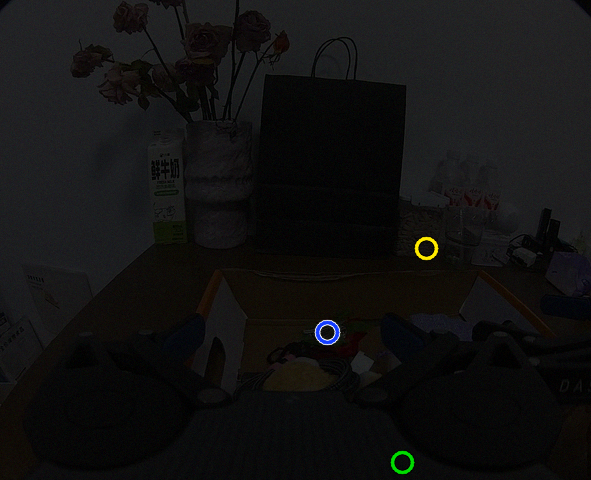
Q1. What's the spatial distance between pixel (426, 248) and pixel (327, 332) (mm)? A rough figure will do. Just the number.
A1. 358

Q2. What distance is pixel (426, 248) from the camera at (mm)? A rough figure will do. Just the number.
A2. 509

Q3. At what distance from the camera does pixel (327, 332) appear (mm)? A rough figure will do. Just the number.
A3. 250

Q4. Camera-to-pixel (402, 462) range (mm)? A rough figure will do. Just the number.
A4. 36

